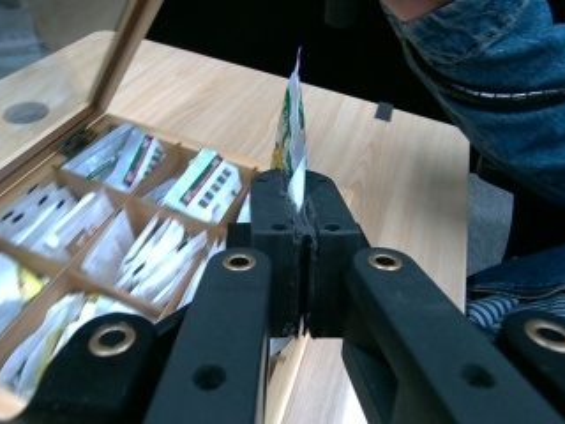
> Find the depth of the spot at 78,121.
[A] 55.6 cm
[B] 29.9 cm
B
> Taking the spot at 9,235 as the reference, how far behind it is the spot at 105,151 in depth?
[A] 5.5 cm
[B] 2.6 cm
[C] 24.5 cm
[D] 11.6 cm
A
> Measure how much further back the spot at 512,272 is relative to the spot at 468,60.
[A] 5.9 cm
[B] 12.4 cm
B
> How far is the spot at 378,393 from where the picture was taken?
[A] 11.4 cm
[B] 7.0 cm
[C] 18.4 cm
B
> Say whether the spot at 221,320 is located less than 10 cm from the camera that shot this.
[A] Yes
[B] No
A
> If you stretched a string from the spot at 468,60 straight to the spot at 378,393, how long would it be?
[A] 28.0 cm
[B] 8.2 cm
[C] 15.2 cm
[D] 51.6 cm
A
